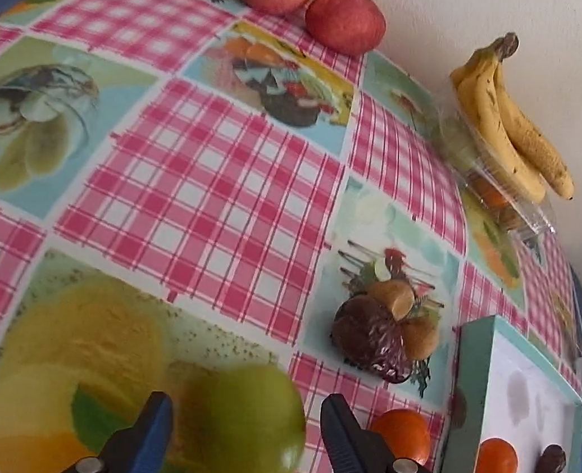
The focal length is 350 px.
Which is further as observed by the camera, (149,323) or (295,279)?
(295,279)

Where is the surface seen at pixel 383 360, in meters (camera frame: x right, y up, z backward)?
(0.045, -0.056, -0.151)

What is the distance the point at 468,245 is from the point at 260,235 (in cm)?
19.0

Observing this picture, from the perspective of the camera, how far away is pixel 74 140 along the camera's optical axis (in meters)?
0.14

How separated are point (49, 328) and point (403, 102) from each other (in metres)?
0.36

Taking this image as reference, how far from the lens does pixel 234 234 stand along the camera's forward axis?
16.6 centimetres

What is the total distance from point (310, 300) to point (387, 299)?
0.04 meters

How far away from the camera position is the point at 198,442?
11.6 centimetres

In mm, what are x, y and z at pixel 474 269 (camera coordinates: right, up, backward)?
(154, -20, -259)

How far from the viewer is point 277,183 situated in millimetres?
193

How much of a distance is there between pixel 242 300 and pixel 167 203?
5.8 centimetres

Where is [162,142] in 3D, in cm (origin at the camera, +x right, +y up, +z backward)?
(-6.5, 5.1, -16.8)

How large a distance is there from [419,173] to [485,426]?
8.03 inches

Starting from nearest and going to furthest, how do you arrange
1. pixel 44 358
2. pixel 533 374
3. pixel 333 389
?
pixel 44 358, pixel 333 389, pixel 533 374

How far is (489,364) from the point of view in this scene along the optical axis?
0.18 m

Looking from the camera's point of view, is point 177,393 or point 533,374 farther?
point 533,374

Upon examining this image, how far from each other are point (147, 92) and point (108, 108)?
0.087ft

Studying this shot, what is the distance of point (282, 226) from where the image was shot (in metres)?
0.18

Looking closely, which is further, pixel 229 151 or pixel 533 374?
pixel 533 374

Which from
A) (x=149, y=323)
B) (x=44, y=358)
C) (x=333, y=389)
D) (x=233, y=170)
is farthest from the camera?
(x=233, y=170)

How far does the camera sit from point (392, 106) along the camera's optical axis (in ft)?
1.05

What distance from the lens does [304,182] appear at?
0.20 metres

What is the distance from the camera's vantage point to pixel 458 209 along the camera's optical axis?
0.931 feet
